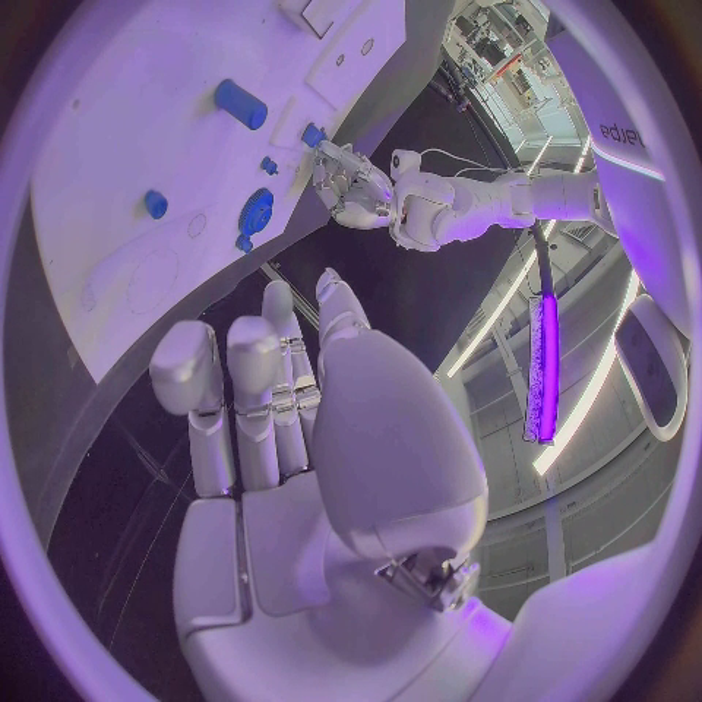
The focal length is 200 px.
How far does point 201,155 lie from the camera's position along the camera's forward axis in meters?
0.106

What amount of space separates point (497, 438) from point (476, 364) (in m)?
0.905

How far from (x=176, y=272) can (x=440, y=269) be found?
117.4cm

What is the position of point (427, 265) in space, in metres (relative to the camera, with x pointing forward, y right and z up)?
(1.023, 0.473, 0.380)

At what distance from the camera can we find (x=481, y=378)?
250.5cm

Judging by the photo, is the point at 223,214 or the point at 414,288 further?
the point at 414,288

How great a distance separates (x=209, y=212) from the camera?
16.6cm

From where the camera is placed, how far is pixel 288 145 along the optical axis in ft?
0.631

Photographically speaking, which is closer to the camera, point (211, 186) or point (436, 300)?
point (211, 186)

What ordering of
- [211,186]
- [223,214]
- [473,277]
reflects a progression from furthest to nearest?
[473,277] → [223,214] → [211,186]

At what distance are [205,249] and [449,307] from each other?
122.5cm

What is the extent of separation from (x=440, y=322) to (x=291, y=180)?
1109 millimetres

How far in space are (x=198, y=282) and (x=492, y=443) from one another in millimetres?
2878

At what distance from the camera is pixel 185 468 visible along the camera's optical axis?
55.4cm

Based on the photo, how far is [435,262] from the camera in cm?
101.5

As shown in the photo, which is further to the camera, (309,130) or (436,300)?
(436,300)

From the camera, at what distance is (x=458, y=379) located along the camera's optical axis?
255.6 centimetres

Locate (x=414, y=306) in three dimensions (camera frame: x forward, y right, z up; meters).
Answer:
(1.117, 0.417, 0.204)

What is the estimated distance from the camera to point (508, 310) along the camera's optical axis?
279.8 cm

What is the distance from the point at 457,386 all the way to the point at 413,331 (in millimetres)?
1744

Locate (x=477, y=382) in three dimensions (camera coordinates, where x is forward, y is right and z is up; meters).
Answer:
(2.530, 1.977, -0.391)

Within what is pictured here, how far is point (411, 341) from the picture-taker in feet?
3.969

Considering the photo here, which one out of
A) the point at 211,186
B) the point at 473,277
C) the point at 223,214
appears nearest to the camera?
the point at 211,186
